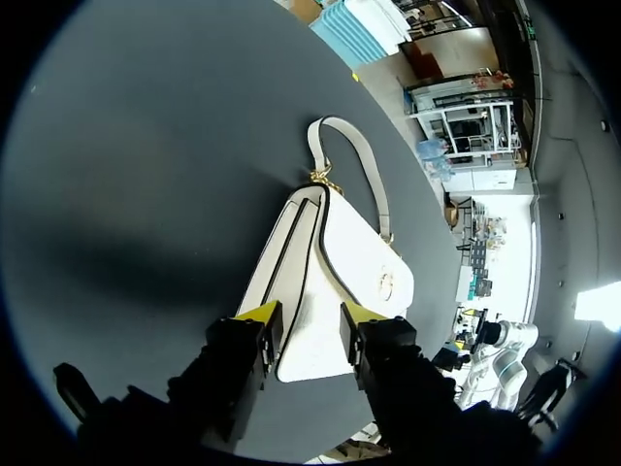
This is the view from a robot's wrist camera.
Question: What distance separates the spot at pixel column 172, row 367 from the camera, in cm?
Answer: 10cm

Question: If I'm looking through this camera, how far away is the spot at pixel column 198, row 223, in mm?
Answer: 124mm

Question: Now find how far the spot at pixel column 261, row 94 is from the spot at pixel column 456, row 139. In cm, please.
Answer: 416cm

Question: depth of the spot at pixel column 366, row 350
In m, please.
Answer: 0.07m

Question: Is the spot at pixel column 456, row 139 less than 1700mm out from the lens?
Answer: no

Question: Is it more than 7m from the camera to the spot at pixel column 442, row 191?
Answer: no

